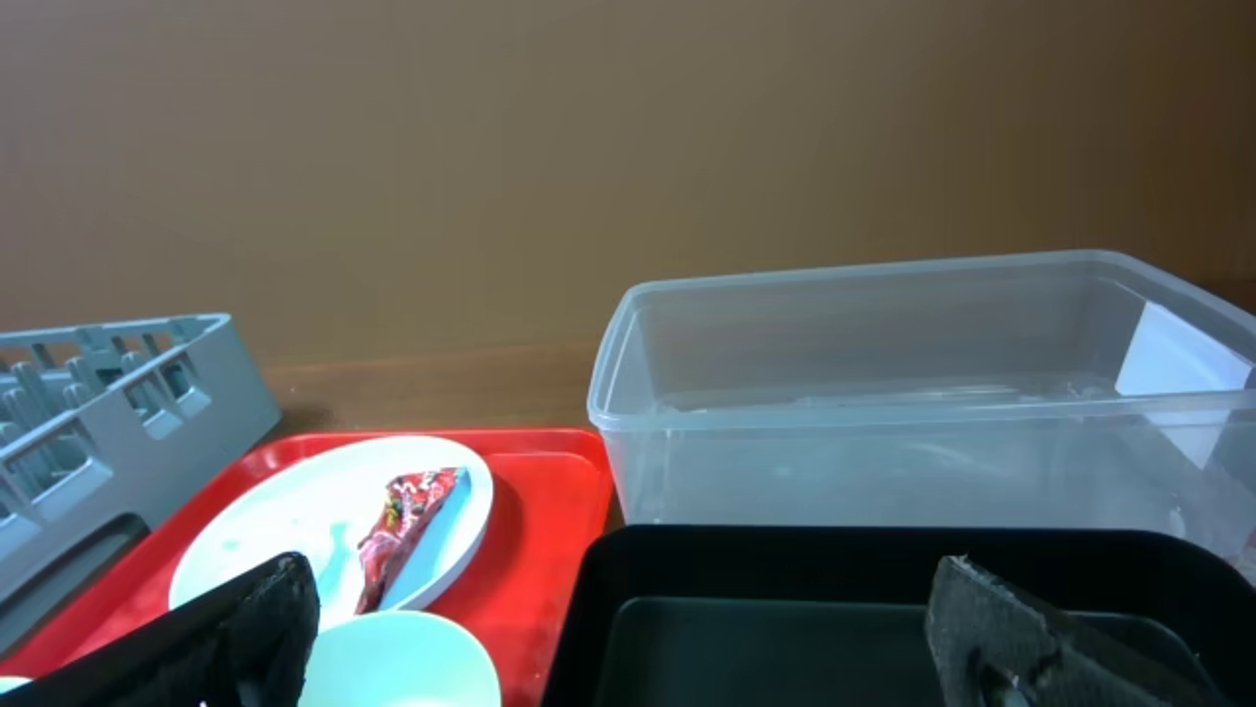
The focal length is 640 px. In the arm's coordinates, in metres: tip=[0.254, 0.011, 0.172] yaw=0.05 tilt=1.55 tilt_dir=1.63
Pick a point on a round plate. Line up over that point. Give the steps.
Round plate: at (307, 511)
Going straight down, the gripper lands: below the picture
Gap right in the picture ~ -0.238 m
Gap up in the picture ~ 0.264 m
Picture right, in the arm's axes = (cos(yaw), sin(yaw)) = (cos(0.05), sin(0.05)) = (0.999, 0.050)
Picture up, in the arm's axes = (-sin(yaw), cos(yaw)) = (-0.050, 0.999)
Move = gap right * picture right + gap up * picture up = -0.238 * (0.999, 0.050) + 0.264 * (-0.050, 0.999) = (-0.251, 0.252) m
Target = tip + move = (0.254, 0.011) + (-0.251, 0.252) = (0.003, 0.263) m
Length of the move = sqrt((-0.251)**2 + 0.252**2) = 0.356 m
Already lined up (within 0.02 m)? 0.356 >= 0.02, so no
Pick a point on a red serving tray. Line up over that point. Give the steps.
Red serving tray: at (507, 598)
Going straight down, the gripper lands: below the picture
Gap right in the picture ~ -0.088 m
Gap up in the picture ~ 0.181 m
Picture right, in the arm's axes = (cos(yaw), sin(yaw)) = (cos(0.05), sin(0.05)) = (0.999, 0.050)
Picture up, in the arm's axes = (-sin(yaw), cos(yaw)) = (-0.050, 0.999)
Move = gap right * picture right + gap up * picture up = -0.088 * (0.999, 0.050) + 0.181 * (-0.050, 0.999) = (-0.097, 0.176) m
Target = tip + move = (0.254, 0.011) + (-0.097, 0.176) = (0.157, 0.187) m
Length of the move = sqrt((-0.097)**2 + 0.176**2) = 0.201 m
Already lined up (within 0.02 m)? 0.201 >= 0.02, so no
